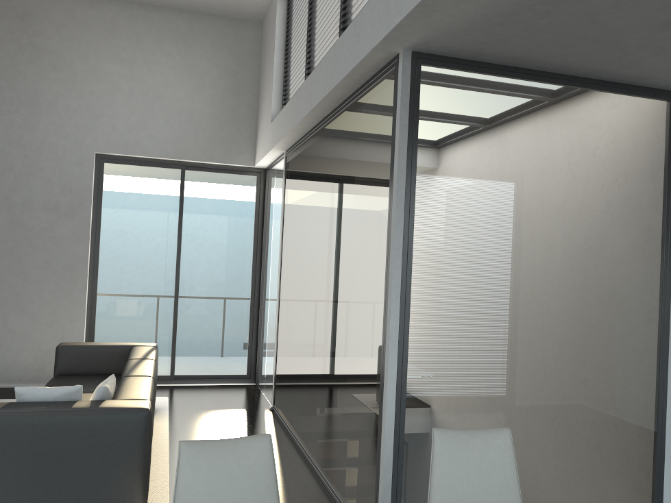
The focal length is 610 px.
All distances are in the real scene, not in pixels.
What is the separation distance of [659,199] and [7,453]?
4.01m

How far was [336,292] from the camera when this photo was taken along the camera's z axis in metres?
4.21

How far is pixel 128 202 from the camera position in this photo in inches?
285

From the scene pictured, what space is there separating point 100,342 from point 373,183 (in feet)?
12.1

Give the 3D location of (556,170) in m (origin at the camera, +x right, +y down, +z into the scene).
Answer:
(1.26, -0.46, 3.45)

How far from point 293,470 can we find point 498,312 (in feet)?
7.00

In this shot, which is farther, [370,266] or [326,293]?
[326,293]

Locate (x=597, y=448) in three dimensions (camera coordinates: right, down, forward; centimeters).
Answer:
(152, 114, 351)

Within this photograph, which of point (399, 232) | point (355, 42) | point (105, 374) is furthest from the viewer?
point (105, 374)

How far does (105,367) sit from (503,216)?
419 centimetres

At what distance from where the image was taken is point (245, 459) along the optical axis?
2.02 m

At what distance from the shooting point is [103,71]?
7077mm

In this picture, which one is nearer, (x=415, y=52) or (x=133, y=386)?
(x=415, y=52)

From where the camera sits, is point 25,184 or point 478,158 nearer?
point 478,158

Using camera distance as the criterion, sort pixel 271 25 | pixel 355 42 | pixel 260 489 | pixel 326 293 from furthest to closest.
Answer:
1. pixel 271 25
2. pixel 326 293
3. pixel 355 42
4. pixel 260 489

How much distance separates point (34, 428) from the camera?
3.38 metres

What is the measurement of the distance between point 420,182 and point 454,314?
0.73m

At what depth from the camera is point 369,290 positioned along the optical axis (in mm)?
3530

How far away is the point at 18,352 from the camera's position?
22.4 ft

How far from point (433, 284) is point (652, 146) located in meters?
1.64

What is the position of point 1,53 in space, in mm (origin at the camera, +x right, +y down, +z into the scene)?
(-3720, -2207, 6795)

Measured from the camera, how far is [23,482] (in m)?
3.36

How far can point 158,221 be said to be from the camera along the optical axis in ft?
24.1
